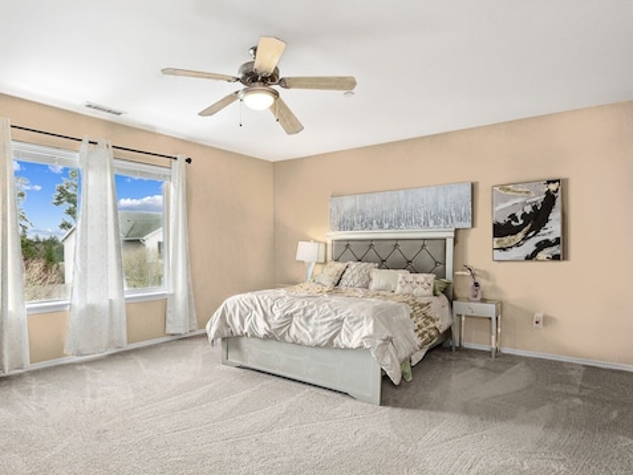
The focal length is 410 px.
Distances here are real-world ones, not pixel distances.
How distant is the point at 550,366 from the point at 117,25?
4777 mm

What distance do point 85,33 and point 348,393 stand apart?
10.7 feet

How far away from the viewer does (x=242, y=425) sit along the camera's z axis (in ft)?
9.03

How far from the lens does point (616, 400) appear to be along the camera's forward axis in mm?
3359

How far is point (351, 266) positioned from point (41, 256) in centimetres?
362

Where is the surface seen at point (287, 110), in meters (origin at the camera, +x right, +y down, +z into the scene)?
(-0.23, -0.95, 3.11)

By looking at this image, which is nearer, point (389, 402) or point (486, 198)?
point (389, 402)

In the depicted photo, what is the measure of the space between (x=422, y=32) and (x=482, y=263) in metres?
2.97

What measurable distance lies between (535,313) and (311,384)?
268 centimetres

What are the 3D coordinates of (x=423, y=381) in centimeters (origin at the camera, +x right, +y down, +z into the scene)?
(95, 129, 371)

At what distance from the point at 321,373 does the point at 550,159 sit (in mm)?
3333

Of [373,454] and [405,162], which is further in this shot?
[405,162]

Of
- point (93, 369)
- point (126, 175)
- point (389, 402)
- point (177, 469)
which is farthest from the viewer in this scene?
point (126, 175)

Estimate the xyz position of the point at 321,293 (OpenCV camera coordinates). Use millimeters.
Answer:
(48, 640, 4627)

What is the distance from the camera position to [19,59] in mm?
3021

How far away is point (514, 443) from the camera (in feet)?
8.51

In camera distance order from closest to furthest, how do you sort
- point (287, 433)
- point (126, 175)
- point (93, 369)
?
point (287, 433), point (93, 369), point (126, 175)

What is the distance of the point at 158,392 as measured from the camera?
10.8 ft

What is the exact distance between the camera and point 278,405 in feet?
10.2

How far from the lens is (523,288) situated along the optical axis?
186 inches

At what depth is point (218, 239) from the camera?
5787 millimetres

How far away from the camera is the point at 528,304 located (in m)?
4.68
